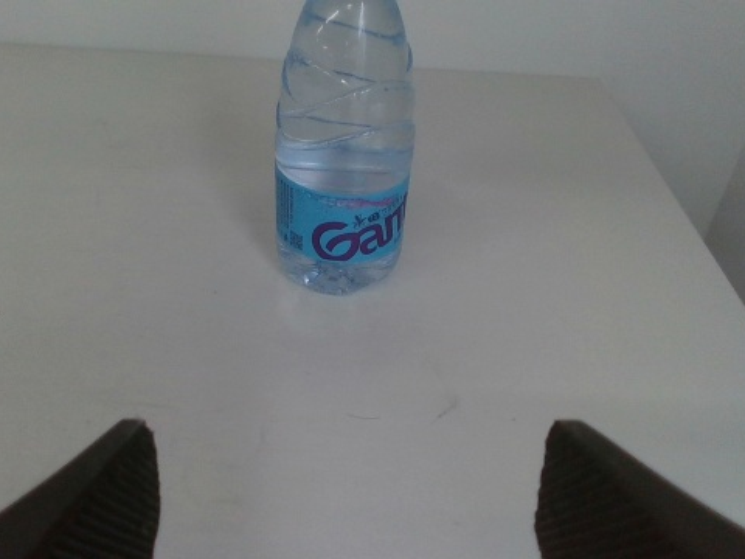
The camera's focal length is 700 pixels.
Vertical fingertip aim correction toward the bottle at (345, 101) (wrist cam): up
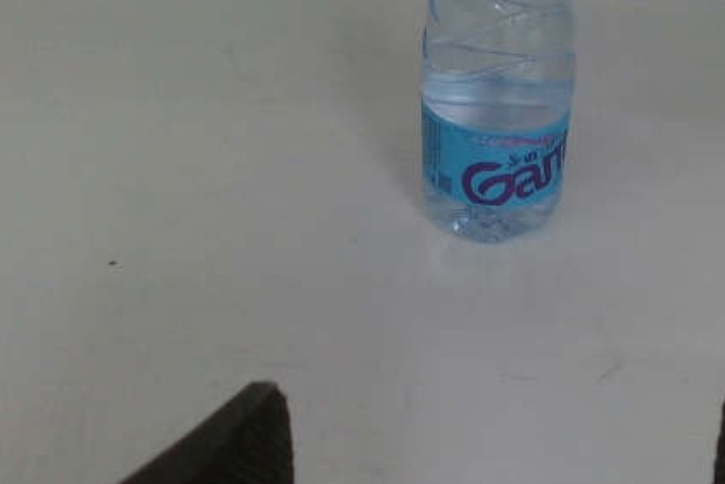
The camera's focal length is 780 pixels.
Vertical fingertip aim correction toward the bottle at (499, 26) (wrist cam): up
